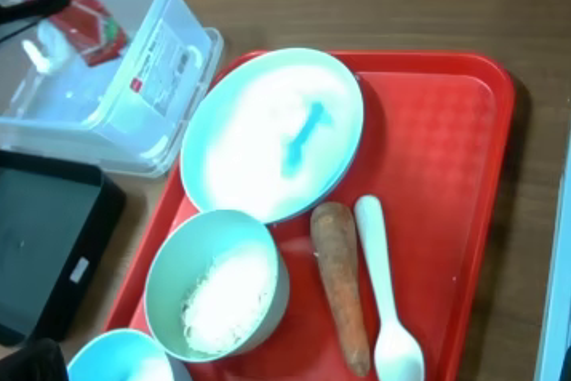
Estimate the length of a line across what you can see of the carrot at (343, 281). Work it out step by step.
Real span ≈ 12.7 cm
Opposite edges: (327, 202), (362, 376)
Span in the image = √((362 − 327)² + (376 − 202)²) = 177 px
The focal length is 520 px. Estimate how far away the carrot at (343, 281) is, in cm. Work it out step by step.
Distance from the camera = focal length × real span ÷ span in the image = 520 × 12.7 ÷ 177 = 37.3 cm
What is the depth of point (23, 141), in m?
0.56
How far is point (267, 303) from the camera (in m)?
0.36
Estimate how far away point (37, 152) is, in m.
0.58
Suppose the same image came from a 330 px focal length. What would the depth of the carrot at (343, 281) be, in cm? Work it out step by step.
Distance from the camera = focal length × real span ÷ span in the image = 330 × 12.7 ÷ 177 = 23.7 cm
